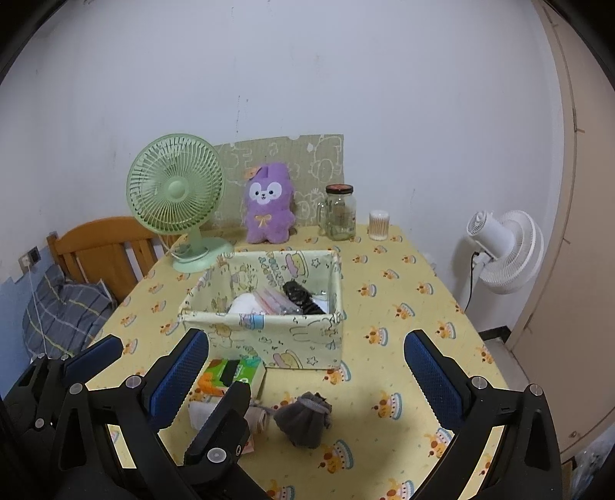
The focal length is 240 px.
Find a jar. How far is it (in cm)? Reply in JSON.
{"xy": [336, 214], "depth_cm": 59.5}
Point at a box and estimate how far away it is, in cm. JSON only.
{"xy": [300, 342], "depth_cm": 25.8}
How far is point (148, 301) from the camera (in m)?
0.428
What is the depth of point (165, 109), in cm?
52.9
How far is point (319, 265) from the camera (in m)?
0.372
